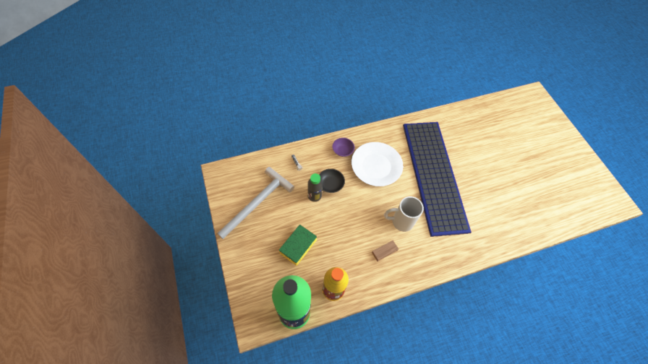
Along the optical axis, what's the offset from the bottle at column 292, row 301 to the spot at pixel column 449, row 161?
0.50 m.
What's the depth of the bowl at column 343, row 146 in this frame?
1.33 m.
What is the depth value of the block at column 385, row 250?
1.14 m.
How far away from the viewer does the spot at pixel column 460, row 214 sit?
1.21 m.
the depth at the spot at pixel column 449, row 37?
2.56 m.
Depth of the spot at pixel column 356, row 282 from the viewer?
1.11 m.
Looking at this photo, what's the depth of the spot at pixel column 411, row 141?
1.34 m.
